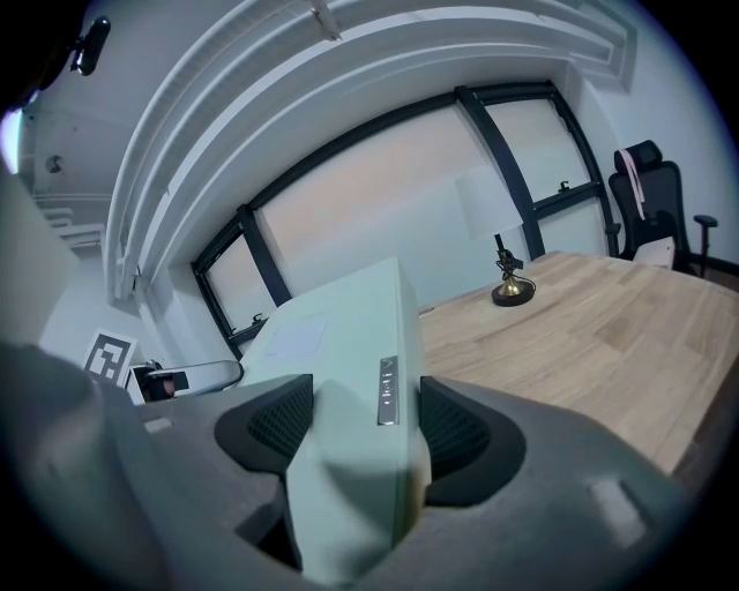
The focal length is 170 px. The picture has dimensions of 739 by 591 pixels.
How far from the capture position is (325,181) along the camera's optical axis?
37.41 inches

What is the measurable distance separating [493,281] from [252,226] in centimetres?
162.0

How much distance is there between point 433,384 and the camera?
76mm

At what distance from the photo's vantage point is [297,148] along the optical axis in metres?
0.77

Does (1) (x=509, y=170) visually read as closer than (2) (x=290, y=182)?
Yes

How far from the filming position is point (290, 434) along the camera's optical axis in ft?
0.22

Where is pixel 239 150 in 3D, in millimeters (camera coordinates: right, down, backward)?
(-711, -794, -670)

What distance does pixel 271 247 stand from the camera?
1136 mm

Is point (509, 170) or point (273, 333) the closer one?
point (273, 333)

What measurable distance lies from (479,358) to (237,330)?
6.178 feet

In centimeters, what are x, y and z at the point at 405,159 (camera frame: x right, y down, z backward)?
(21.1, -75.9, -83.7)

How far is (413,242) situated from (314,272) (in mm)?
653

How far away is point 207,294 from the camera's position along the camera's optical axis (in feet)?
4.39

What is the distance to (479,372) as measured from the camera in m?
0.28

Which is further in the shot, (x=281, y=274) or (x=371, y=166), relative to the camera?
(x=281, y=274)

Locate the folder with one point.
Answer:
(348, 405)

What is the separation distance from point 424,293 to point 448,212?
1.599 feet

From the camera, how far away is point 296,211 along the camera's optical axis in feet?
3.39
